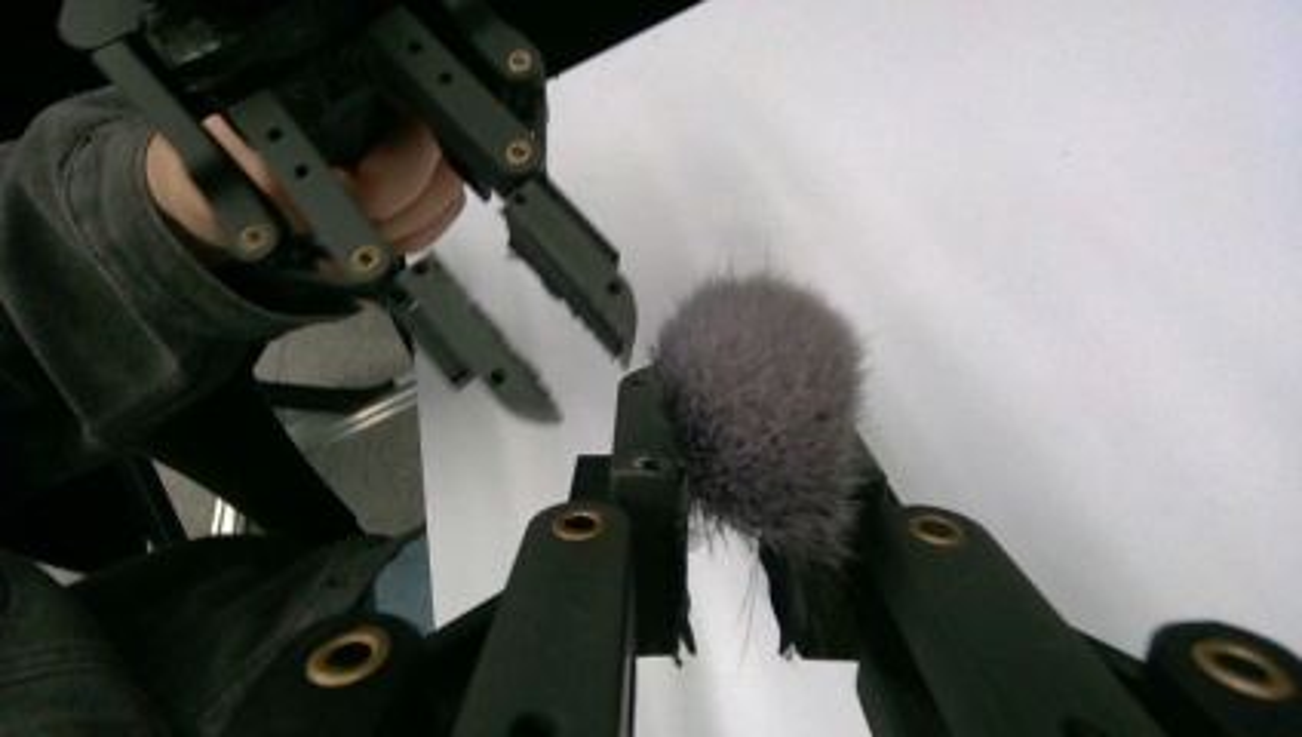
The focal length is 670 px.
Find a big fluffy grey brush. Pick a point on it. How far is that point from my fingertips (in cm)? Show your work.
Where the fingertips would meet: at (702, 407), depth ≈ 11.2 cm
Big fluffy grey brush: at (766, 468), depth ≈ 7.8 cm
Ahead = object depth − fingertip depth = 7.8 − 11.2 = -3.4 cm
Right of the fingertips ≈ 0.5 cm
Down from the fingertips ≈ 0.5 cm
Distance = √(ahead² + right² + down²) = √((-3.4)² + 0.5² + 0.5²) = 3.5 cm
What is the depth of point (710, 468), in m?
0.082
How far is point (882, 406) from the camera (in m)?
0.237
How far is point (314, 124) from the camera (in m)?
0.167
